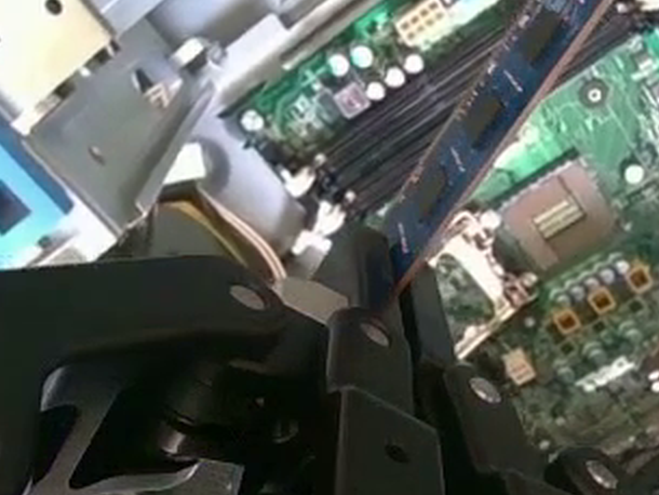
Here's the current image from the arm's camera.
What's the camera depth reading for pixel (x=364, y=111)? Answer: 34.5 cm.
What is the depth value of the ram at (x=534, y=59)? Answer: 14.3 cm.
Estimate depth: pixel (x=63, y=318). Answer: 8.8 cm.
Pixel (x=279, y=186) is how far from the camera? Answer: 37.5 cm.
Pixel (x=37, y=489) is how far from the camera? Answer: 9.0 cm.
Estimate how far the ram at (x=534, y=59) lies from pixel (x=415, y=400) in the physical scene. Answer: 6.2 cm.
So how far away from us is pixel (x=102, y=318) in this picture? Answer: 9.1 cm.
